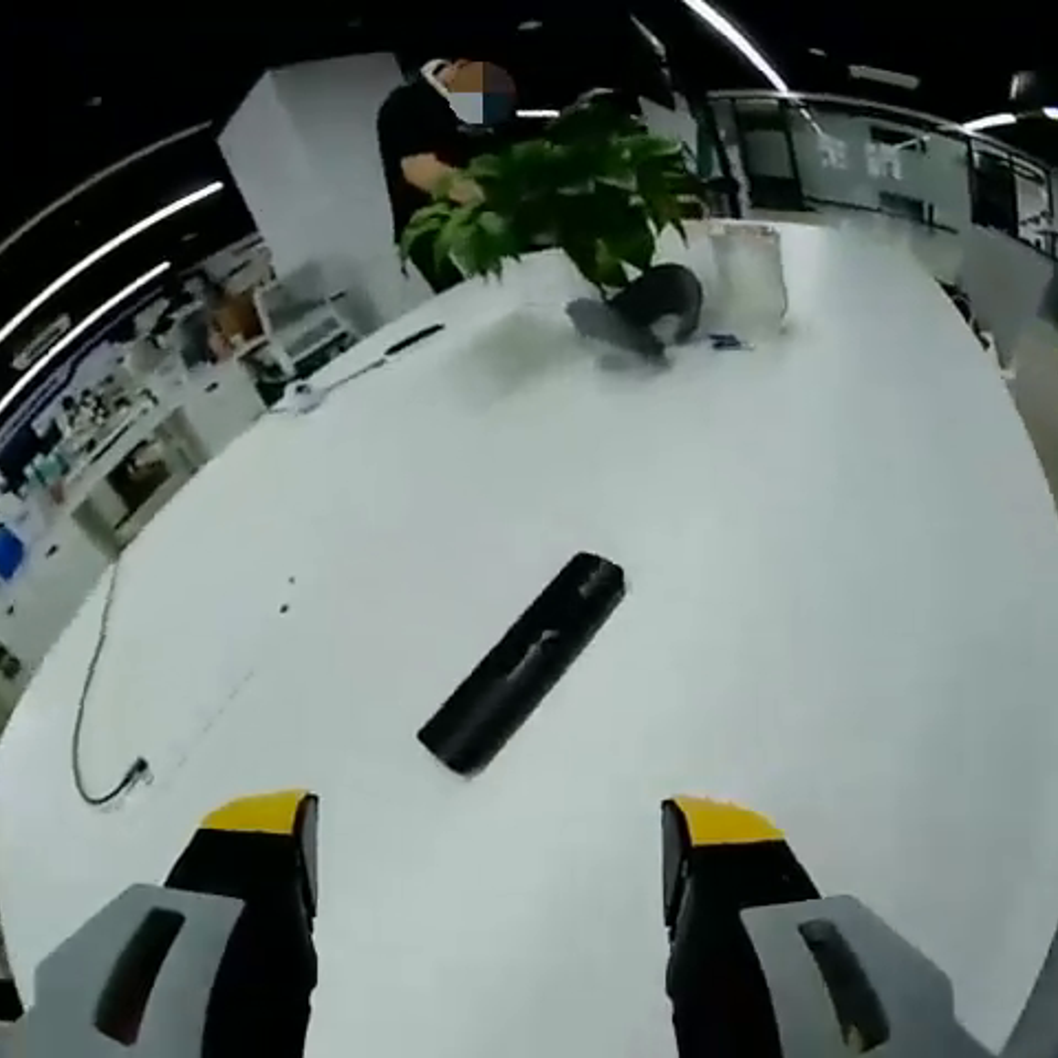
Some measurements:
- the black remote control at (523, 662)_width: 4 centimetres
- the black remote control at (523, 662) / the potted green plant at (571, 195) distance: 47 centimetres
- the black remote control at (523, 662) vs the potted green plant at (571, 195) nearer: the black remote control
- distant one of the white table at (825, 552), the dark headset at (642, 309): the dark headset
